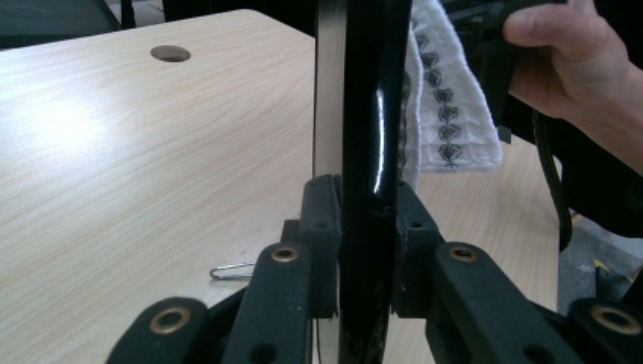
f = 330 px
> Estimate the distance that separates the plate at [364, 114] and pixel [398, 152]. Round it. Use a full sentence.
The straight-line distance between the plate at [364, 114] and pixel [398, 152] is 1 centimeter.
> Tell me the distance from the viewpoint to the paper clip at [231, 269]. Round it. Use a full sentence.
As far as I can tell, the paper clip at [231, 269] is 24 centimeters from the camera.
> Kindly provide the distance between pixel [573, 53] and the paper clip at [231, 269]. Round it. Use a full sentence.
The estimated distance from the paper clip at [231, 269] to pixel [573, 53] is 26 centimeters.
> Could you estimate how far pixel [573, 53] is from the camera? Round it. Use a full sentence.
Relative to the camera, pixel [573, 53] sits at a depth of 20 centimeters.
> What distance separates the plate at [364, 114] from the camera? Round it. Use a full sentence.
The camera is separated from the plate at [364, 114] by 7 centimeters.
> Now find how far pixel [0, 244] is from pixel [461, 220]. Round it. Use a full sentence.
A string stretched from pixel [461, 220] to pixel [0, 244] would measure 37 centimeters.
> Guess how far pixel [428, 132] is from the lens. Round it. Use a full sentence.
Pixel [428, 132] lies at roughly 18 centimeters from the camera.
